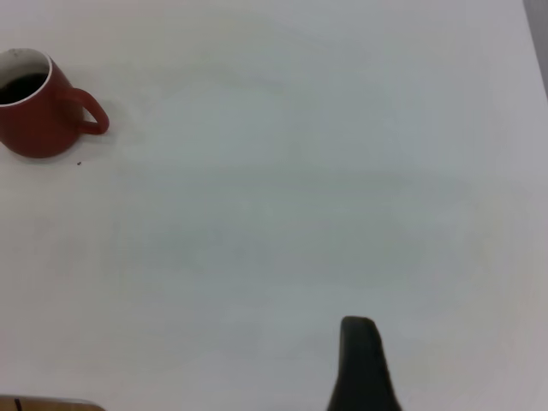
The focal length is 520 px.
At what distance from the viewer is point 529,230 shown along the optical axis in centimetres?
53.9

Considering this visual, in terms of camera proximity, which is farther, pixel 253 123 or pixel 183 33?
pixel 183 33

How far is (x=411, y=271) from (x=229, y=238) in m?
0.186

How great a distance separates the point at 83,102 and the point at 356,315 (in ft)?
1.161

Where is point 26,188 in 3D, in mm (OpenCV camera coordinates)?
(-263, -23, 570)

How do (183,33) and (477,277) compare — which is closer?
(477,277)

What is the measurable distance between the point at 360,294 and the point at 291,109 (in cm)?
23.8

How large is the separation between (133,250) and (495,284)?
361 millimetres

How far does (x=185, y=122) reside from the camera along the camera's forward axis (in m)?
0.610

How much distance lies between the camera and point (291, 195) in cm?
56.2

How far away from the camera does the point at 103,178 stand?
0.574 meters

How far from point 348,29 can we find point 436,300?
0.369 m

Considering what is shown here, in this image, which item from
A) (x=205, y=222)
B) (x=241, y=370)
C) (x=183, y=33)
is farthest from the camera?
(x=183, y=33)

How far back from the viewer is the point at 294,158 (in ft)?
1.916

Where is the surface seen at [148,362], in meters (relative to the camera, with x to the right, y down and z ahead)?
(-0.111, 0.140, 0.480)

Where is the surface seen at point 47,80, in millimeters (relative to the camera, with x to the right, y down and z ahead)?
(-219, -128, 519)

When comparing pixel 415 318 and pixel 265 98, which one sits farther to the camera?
pixel 265 98

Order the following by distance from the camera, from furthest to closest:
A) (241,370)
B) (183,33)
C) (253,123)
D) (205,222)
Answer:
(183,33)
(253,123)
(205,222)
(241,370)

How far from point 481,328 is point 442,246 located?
0.087 metres

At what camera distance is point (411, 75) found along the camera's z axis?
0.639 metres

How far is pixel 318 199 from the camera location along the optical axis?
0.559 metres

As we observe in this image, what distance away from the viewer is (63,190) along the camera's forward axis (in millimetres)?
568

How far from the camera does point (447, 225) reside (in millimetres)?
543
